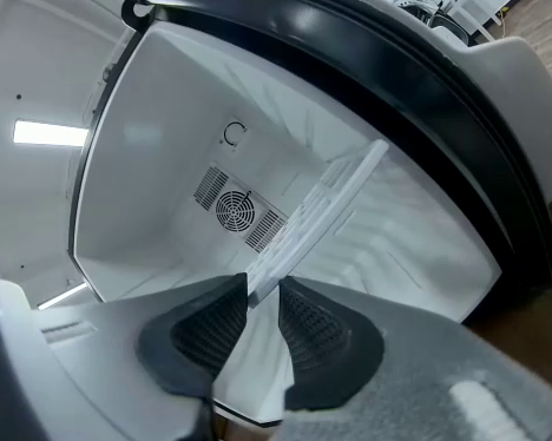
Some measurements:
<question>how far between the surface at (273, 156) and the surface at (131, 120)</question>
<answer>The Euclidean distance from the surface at (273, 156) to the surface at (131, 120) measures 219 mm.</answer>
<question>How far away from the viewer does the surface at (395, 87) sit?</question>
<answer>The surface at (395, 87) lies at roughly 58 mm from the camera.</answer>
<question>distance from the surface at (271, 235) to the surface at (117, 297)?</question>
<answer>The real-world distance between the surface at (271, 235) and the surface at (117, 297) is approximately 283 mm.</answer>
<question>How distant is the surface at (150, 252) from the surface at (395, 87)?</question>
<answer>Taking depth into account, the surface at (395, 87) and the surface at (150, 252) are 418 mm apart.</answer>
<question>What's the depth of the surface at (273, 156) in this frame?</question>
<answer>The surface at (273, 156) has a depth from the camera of 295 mm.</answer>
<question>What is the range offset of the surface at (150, 252) behind the surface at (131, 120)?</question>
<answer>Measured from the camera, the surface at (150, 252) sits behind the surface at (131, 120) by 166 mm.</answer>
<question>Is the surface at (421, 252) further away from the camera than the surface at (271, 235)? Return a boolean.</question>
<answer>False</answer>
